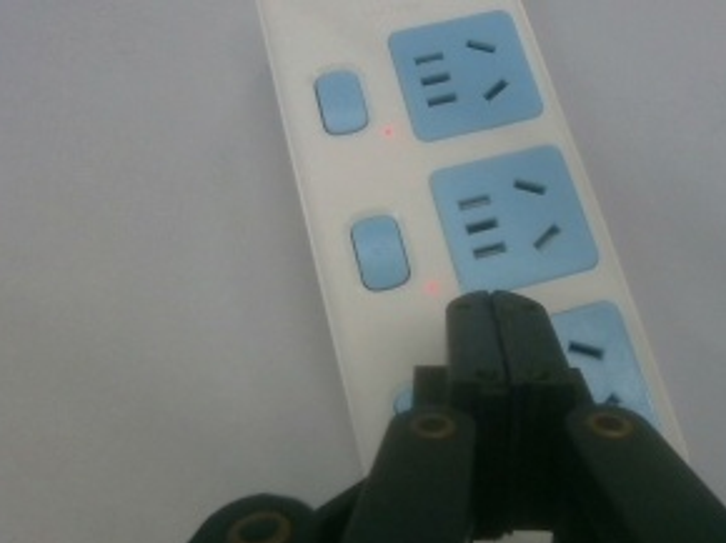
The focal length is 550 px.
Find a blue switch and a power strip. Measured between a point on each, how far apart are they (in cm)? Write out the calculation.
Blue switch: at (374, 231), depth ≈ 13.0 cm
Power strip: at (451, 211), depth ≈ 13.2 cm
Difference in the image plane ≈ 1.9 cm
Depth difference = 13.2 − 13.0 = 0.2 cm
Distance = √(difference in the image plane² + depth difference²) = √(1.9² + 0.2²) = 1.9 cm
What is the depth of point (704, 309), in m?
0.161
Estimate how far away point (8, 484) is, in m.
0.141
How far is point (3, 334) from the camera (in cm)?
15.0
